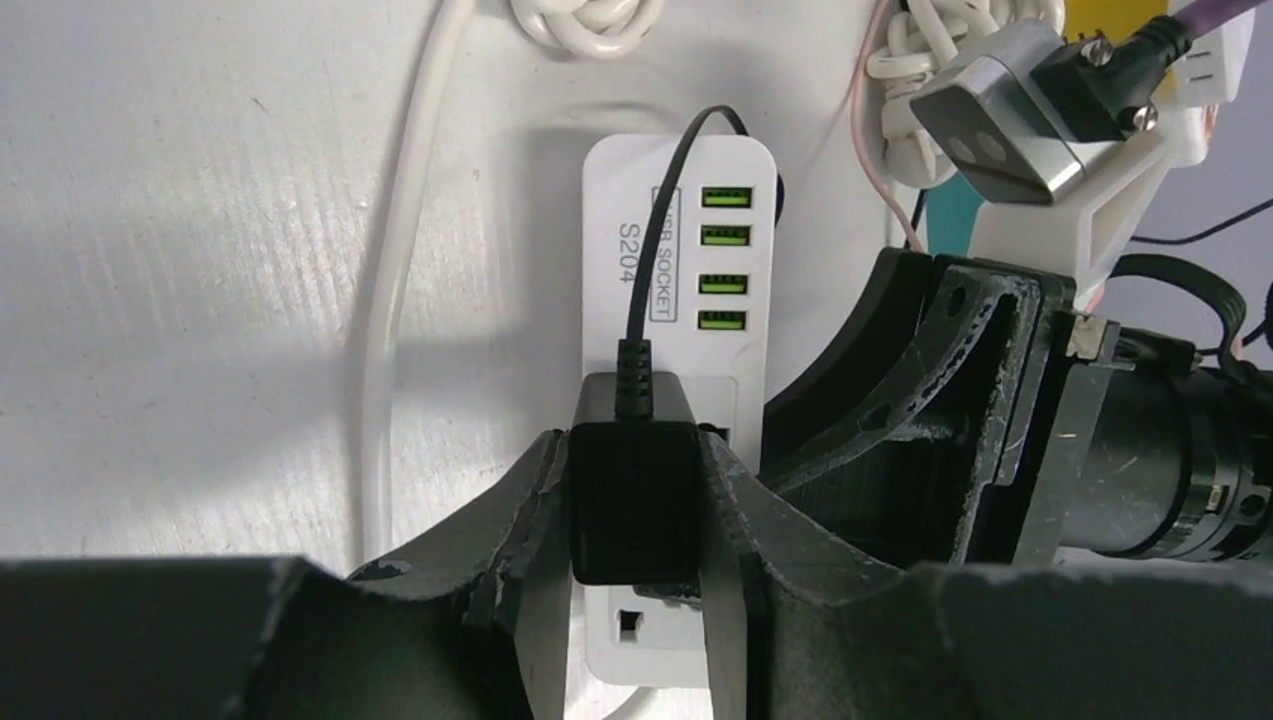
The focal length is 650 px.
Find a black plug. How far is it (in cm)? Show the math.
Location: (1098, 78)
Opposite edges: (1106, 39), (1135, 132)
Span in pixels = √((1135 − 1106)² + (132 − 39)²) = 97 px
Real span ≈ 2.3 cm
Distance = focal length × real span ÷ span in pixels = 650 × 2.3 ÷ 97 = 15.4 cm
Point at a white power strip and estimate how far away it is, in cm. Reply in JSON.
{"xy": [709, 293], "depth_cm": 16.6}
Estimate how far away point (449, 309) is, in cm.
17.2
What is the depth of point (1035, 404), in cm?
16.0
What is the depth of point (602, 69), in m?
0.191
